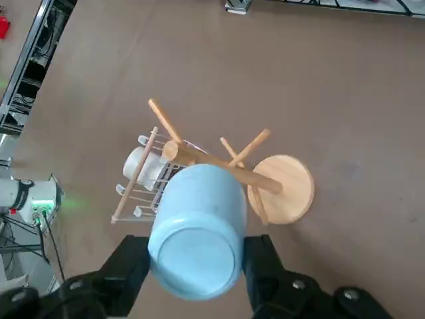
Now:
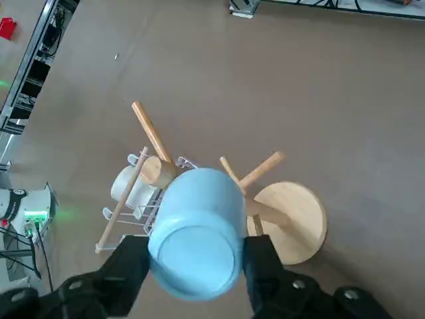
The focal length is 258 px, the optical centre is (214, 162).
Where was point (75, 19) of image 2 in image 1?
[72, 21]
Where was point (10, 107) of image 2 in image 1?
[7, 105]
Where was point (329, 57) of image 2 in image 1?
[313, 47]
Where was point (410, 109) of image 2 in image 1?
[381, 89]
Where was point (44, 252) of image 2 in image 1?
[53, 239]
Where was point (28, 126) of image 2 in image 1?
[27, 124]
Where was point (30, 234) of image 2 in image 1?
[38, 222]
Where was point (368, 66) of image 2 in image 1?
[346, 53]
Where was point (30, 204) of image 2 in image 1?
[37, 193]
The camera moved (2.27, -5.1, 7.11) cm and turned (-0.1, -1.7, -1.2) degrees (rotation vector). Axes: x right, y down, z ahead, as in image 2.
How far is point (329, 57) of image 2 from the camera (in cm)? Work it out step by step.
Match in image 1: (313, 47)
Lens distortion: small
Corrected for the turn = (313, 47) rotated by (0.1, 1.7, 1.2) degrees = (324, 47)
Disparity in y = 47 - 57 = -10 px
Pixels from centre = 47 - 162 = -115 px
Depth = (focal length × move down - pixels from centre × move ahead) / disparity = (258 × (-5.1) - (-115) × 7.11) / (-10) = (-1315.8 - (-817.65)) / (-10) = -498.15 / (-10) = 49.8 cm
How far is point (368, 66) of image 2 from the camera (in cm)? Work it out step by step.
Match in image 1: (346, 53)
Lens distortion: small
Corrected for the turn = (346, 53) rotated by (0.1, 1.7, 1.2) degrees = (358, 54)
Disparity in y = 54 - 66 = -12 px
Pixels from centre = 54 - 162 = -108 px
Depth = (focal length × move down - pixels from centre × move ahead) / disparity = (258 × (-5.1) - (-108) × 7.11) / (-12) = (-1315.8 - (-767.88)) / (-12) = -547.92 / (-12) = 45.7 cm
